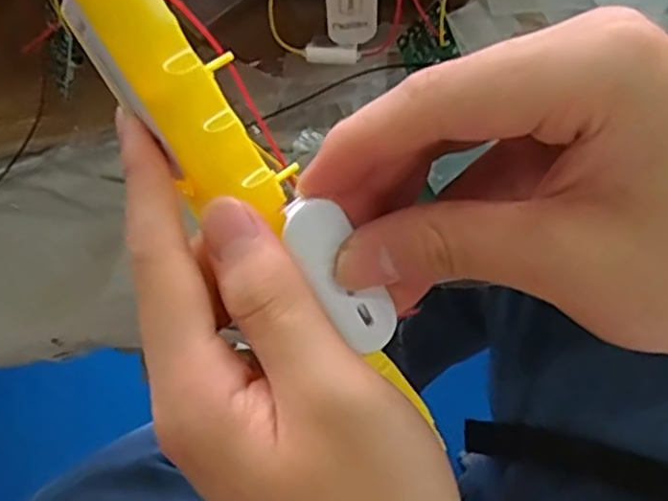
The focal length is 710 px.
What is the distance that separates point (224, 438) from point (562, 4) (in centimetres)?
26.3

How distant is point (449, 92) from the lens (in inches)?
6.27

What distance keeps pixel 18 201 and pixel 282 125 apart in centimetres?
12.6

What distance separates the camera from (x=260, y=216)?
186mm

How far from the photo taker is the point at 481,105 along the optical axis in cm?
15.8

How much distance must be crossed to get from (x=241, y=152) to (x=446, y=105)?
5.6cm

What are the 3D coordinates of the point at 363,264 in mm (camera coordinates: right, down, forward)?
(8, 4, 186)

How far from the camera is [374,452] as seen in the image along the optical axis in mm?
161

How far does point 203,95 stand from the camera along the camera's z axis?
0.184 metres

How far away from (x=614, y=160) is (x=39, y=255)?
0.258 metres

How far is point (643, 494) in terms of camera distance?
0.440 meters

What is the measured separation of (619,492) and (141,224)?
387 mm

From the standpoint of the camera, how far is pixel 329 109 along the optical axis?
1.078ft

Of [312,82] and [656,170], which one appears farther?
[312,82]

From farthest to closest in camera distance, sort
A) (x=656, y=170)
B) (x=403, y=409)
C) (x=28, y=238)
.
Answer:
(x=28, y=238) → (x=403, y=409) → (x=656, y=170)

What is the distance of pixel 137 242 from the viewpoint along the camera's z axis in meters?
0.179

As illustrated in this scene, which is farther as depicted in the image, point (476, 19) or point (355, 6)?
point (476, 19)

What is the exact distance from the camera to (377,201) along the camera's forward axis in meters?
0.189

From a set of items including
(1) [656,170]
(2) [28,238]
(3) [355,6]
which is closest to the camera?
(1) [656,170]

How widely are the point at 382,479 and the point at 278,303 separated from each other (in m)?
0.047

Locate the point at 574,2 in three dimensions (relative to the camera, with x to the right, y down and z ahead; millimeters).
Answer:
(112, -116, 333)

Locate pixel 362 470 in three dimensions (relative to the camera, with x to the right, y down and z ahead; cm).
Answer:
(0.6, 4.9, 16.0)

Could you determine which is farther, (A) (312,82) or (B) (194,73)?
(A) (312,82)
